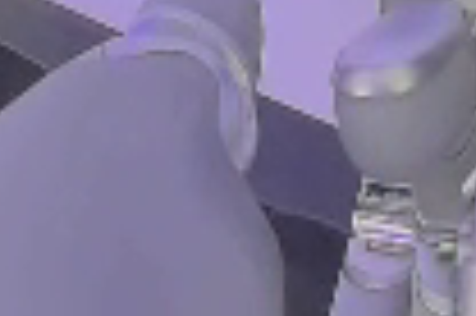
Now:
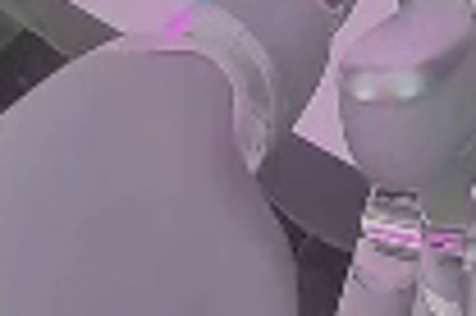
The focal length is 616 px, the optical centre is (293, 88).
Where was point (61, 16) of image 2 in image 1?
out of view
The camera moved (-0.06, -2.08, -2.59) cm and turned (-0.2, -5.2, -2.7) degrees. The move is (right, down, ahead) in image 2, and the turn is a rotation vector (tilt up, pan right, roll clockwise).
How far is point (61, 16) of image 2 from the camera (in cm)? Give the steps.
Match in image 1: out of view, so can't triangulate
Depth ≈ 43.5 cm
